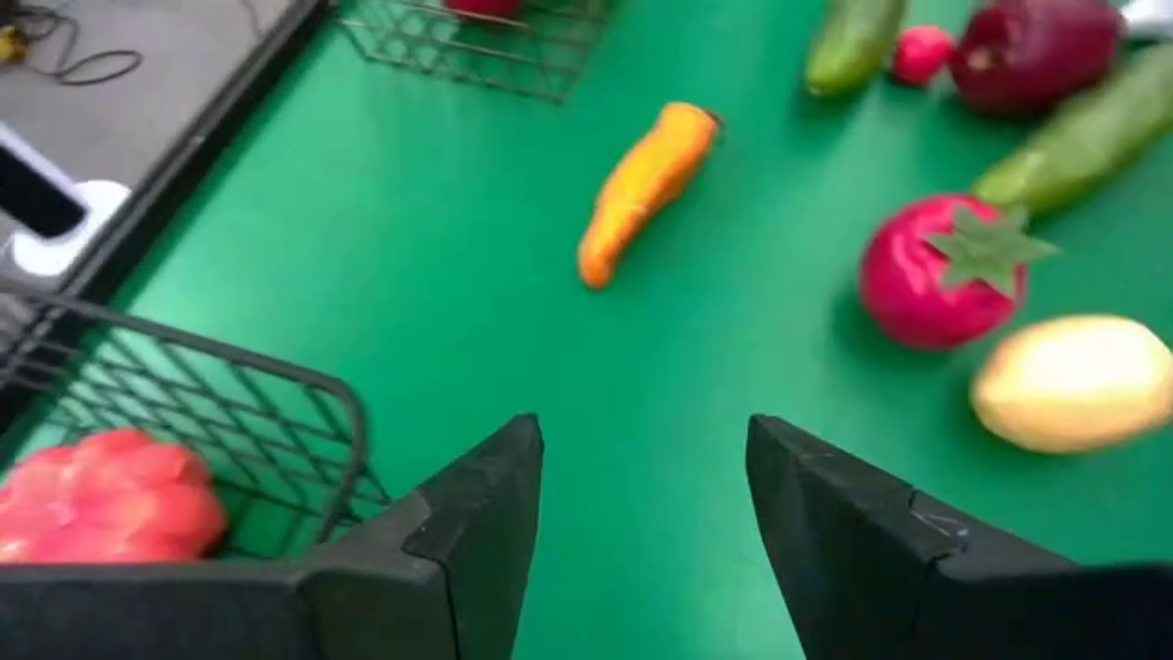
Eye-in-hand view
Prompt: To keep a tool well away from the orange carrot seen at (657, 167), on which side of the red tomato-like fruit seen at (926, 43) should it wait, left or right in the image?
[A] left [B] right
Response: B

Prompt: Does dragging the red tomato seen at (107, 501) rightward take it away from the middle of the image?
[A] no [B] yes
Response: A

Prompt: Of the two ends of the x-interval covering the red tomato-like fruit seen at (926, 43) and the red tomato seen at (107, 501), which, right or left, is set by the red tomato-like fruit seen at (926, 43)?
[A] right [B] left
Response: A

